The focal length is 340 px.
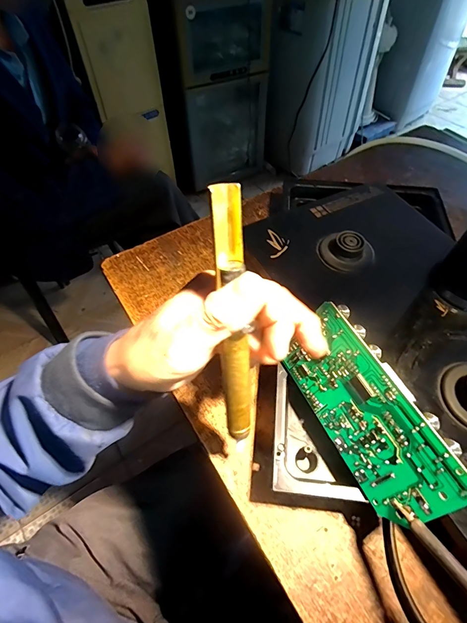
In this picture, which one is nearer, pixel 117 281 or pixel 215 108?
pixel 117 281

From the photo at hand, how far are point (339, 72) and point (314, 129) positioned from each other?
0.236 m

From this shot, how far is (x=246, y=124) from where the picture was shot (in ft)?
5.470

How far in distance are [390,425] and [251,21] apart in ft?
4.957

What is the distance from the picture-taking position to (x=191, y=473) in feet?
1.671

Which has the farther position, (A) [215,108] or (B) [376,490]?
(A) [215,108]

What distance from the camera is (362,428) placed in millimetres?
242

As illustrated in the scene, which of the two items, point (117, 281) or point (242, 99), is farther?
point (242, 99)

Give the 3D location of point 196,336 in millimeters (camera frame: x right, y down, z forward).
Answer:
(-21, 14, 192)

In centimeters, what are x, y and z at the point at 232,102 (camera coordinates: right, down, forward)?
(-0.3, -94.4, 154.4)

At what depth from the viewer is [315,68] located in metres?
1.371

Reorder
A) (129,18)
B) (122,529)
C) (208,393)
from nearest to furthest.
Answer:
1. (208,393)
2. (122,529)
3. (129,18)

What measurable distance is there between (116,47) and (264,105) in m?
0.703

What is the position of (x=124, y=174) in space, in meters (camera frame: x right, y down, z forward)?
(-0.238, -0.298, 0.741)

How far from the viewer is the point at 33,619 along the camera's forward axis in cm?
24.6

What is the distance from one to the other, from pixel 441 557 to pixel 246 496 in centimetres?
13.2

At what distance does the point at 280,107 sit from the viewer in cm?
152.1

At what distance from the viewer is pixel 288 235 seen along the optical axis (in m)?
0.454

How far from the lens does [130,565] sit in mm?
451

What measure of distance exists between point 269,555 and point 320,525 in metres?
0.044

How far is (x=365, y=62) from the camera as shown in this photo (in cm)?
156.2

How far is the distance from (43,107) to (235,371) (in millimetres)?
697

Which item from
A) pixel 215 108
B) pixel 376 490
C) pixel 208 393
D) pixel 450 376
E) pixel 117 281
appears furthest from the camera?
pixel 215 108
